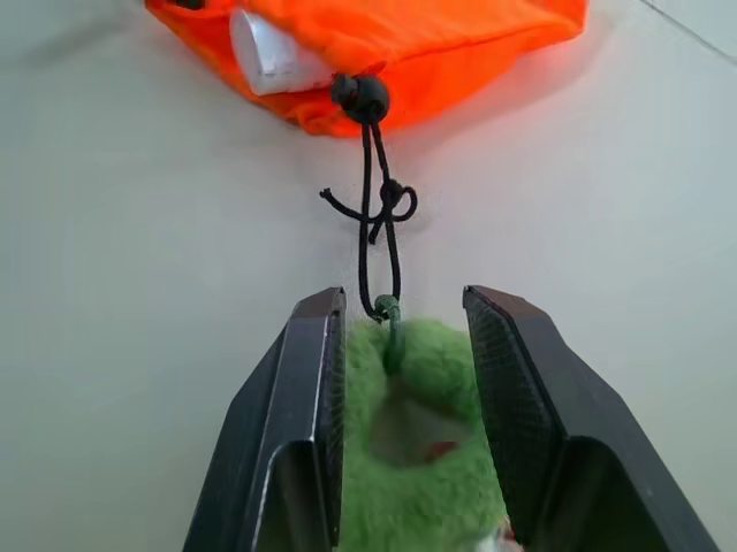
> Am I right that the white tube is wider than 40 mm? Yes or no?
No.
